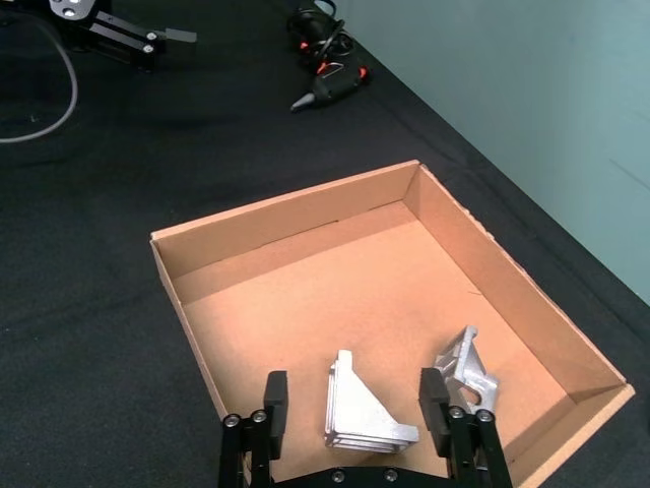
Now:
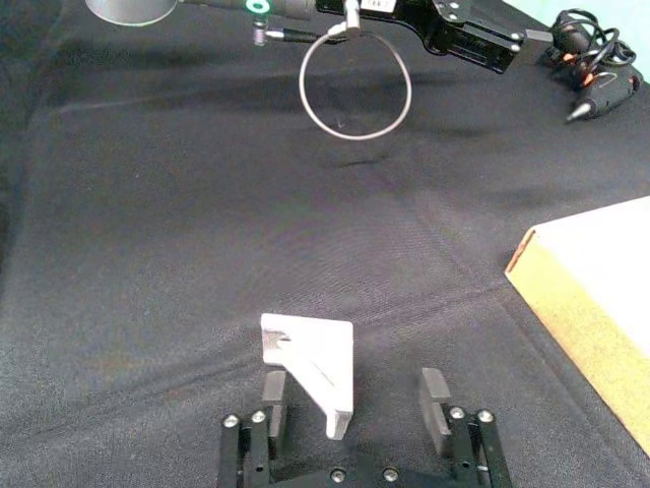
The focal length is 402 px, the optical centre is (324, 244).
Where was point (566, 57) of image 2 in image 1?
[302, 45]
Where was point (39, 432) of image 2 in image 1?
out of view
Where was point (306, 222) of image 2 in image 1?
out of view
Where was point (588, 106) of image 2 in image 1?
[312, 96]
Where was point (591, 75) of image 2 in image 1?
[324, 64]
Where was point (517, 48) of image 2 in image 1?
[151, 49]
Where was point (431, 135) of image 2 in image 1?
[141, 129]
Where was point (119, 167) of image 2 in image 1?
out of view
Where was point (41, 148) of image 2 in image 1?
out of view
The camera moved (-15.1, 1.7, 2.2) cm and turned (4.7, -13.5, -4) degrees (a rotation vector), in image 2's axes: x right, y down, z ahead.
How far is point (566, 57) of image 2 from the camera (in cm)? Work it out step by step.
In image 1: (302, 45)
Lens distortion: small
Without the rotation = (302, 45) rotated by (-4.7, 13.5, 4) degrees = (409, 84)
Disparity in x = 409 - 566 = -157 px
Pixels from centre = 409 - 324 = 85 px
Depth = (focal length × move right - pixels from centre × move ahead) / disparity = (402 × (-15.1) - 85 × 2.2) / (-157) = (-6070.2 - 187) / (-157) = -6257.2 / (-157) = 39.9 cm
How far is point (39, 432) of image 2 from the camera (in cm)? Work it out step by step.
In image 1: out of view, so can't triangulate
Depth by eye ≈ 16.8 cm
